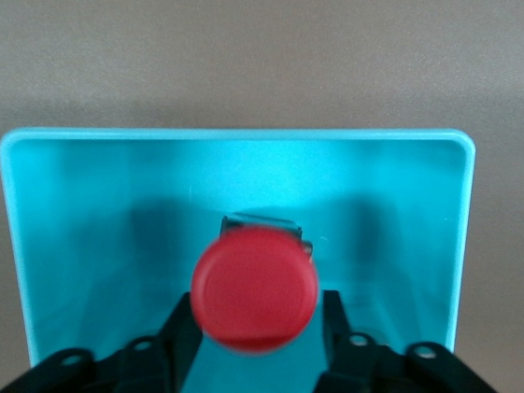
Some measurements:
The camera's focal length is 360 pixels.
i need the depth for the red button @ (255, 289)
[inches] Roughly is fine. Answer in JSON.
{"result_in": 5}
